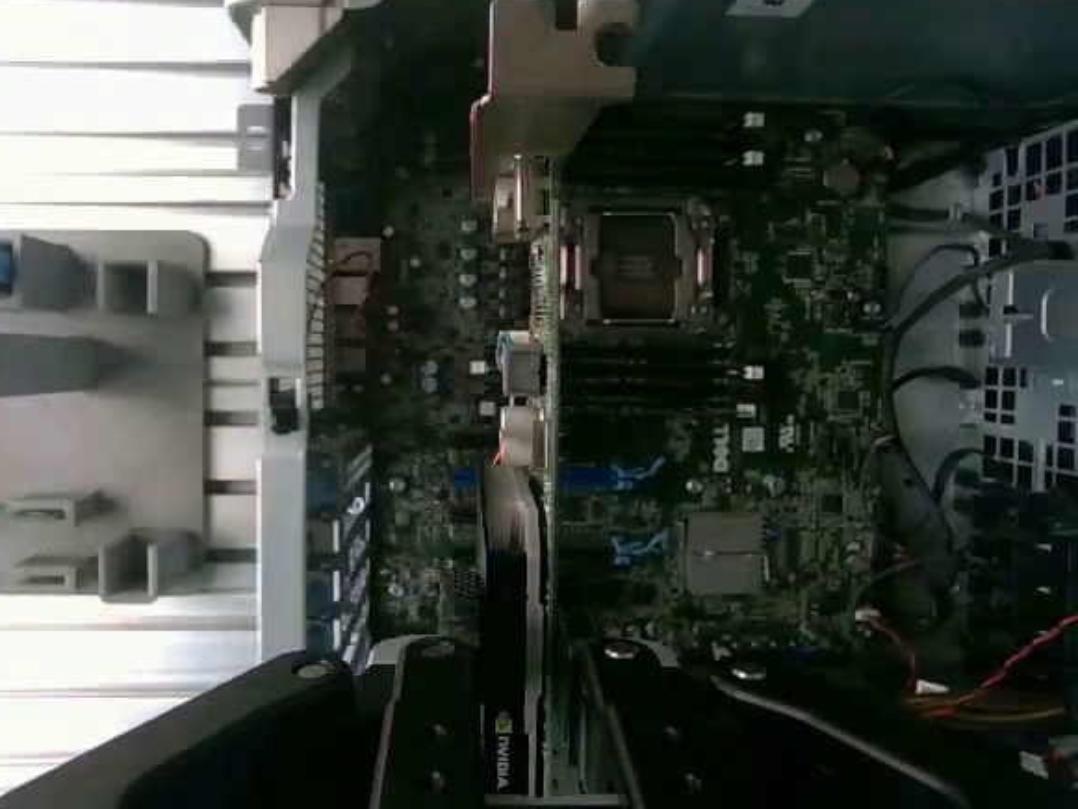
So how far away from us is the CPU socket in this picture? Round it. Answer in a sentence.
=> The estimated depth of the CPU socket from the camera is 40 cm.
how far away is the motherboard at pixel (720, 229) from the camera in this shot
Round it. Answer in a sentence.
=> The distance between the camera and the motherboard at pixel (720, 229) comes out to 40 cm.
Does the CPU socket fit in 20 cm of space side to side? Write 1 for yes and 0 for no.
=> 1
